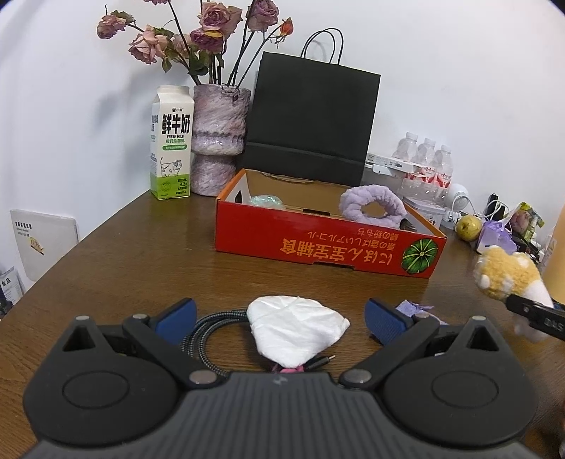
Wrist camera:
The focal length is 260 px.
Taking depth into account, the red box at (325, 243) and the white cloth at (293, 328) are 16 cm apart.
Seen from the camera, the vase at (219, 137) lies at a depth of 50 cm.
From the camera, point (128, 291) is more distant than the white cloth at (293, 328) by 4 cm.
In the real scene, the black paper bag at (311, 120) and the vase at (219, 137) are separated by 19 cm, point to point.
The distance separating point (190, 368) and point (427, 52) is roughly 84 cm.
